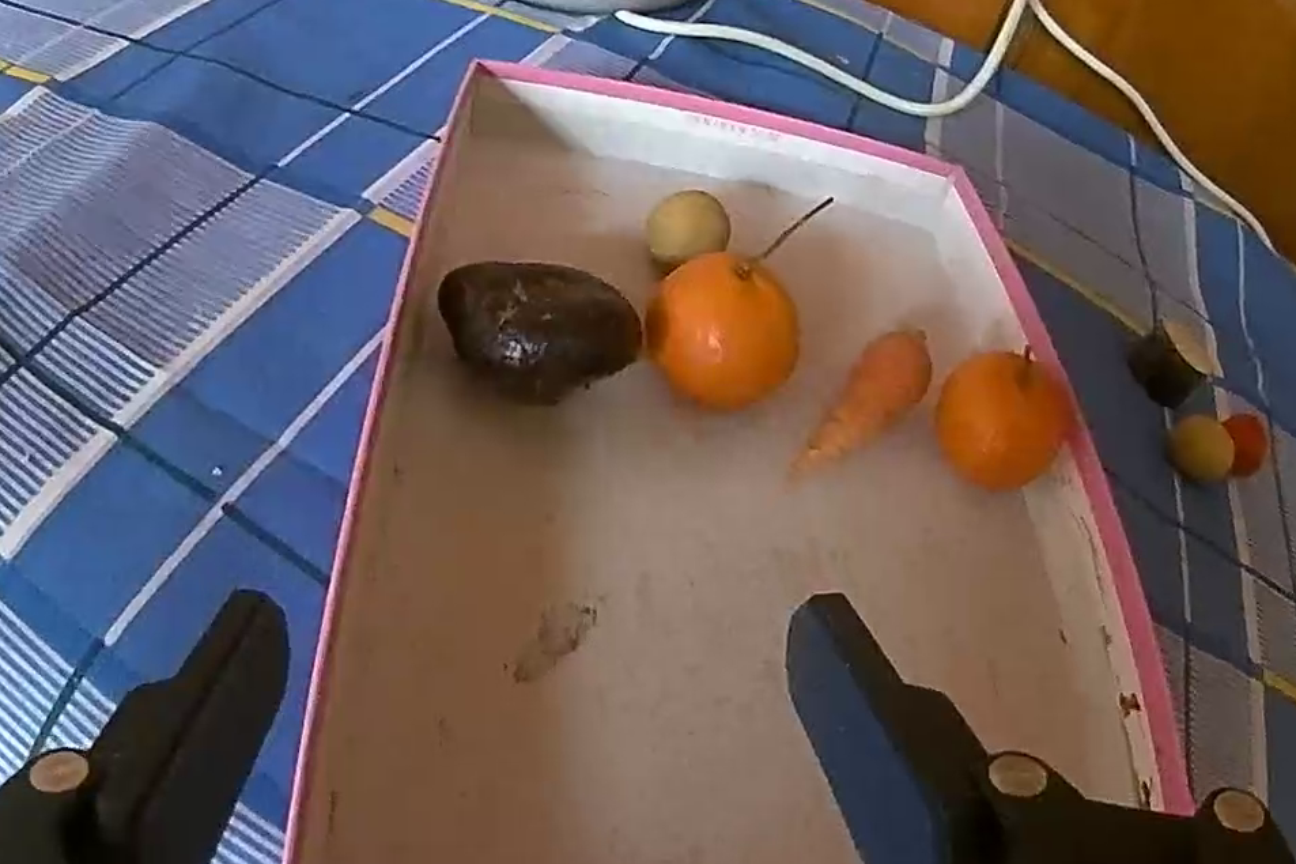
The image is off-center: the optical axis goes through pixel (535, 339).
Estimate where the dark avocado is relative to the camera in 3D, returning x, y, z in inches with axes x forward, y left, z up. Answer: 7.7, 0.0, 0.4
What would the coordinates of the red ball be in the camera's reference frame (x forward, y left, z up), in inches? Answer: 9.7, -11.3, -1.0
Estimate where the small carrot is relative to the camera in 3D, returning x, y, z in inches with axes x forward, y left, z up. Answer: 8.5, -3.6, -0.2
